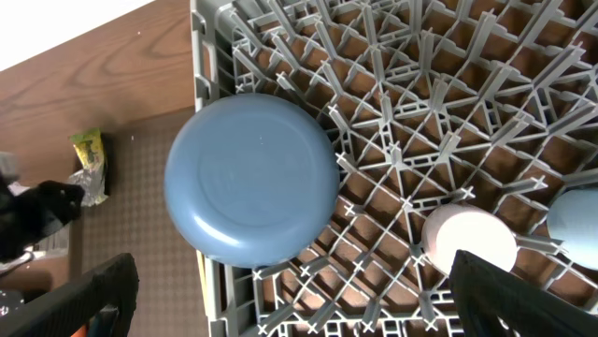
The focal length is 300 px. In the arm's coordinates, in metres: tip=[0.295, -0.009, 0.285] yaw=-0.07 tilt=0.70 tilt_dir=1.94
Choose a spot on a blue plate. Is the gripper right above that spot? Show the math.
Blue plate: at (252, 174)
Spot straight below the gripper: (378, 240)
Gap right in the image ≈ -0.110 m
Gap up in the image ≈ 0.066 m
Image right, in the arm's axes = (cos(yaw), sin(yaw)) = (cos(-0.07), sin(-0.07)) = (0.998, -0.070)
Image up, in the arm's axes = (-sin(yaw), cos(yaw)) = (0.070, 0.998)
Move = gap right * image right + gap up * image up = -0.110 * (0.998, -0.070) + 0.066 * (0.070, 0.998) = (-0.105, 0.074) m
Target = tip + move = (0.295, -0.009) + (-0.105, 0.074) = (0.190, 0.065) m
Distance to move = sqrt((-0.105)^2 + 0.074^2) = 0.128 m
Lined up (within 0.02 m)? 0.128 >= 0.02, so no
